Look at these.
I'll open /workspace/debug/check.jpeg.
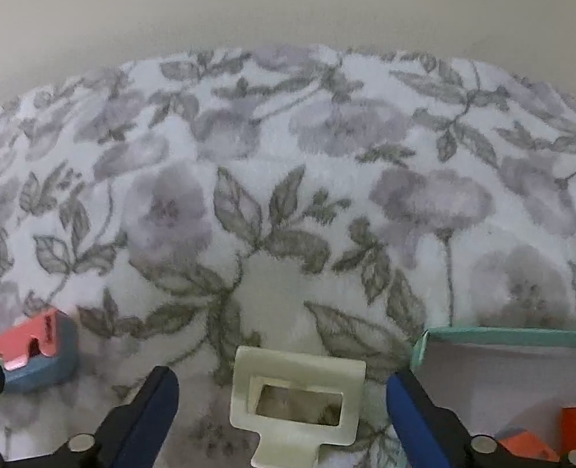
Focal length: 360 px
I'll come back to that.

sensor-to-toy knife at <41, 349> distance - 158 millimetres
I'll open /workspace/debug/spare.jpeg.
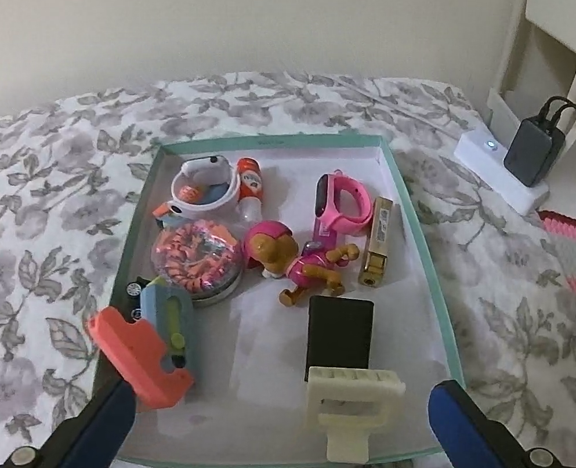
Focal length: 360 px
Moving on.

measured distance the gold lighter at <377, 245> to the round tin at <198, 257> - 137 millimetres
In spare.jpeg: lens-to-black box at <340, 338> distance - 211 millimetres
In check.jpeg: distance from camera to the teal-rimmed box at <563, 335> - 117 millimetres
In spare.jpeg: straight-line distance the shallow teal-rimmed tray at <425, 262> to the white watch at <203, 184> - 196 millimetres
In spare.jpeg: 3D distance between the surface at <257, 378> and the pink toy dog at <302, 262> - 85 millimetres
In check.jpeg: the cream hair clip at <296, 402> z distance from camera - 148 millimetres
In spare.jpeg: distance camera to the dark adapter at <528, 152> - 299 millimetres
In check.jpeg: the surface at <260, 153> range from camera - 228 millimetres
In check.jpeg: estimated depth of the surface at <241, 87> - 269 millimetres
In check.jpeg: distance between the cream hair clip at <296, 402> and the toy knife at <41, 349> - 144 millimetres
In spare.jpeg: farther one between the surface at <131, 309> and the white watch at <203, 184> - the white watch at <203, 184>
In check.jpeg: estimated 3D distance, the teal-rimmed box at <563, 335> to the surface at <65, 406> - 260 millimetres
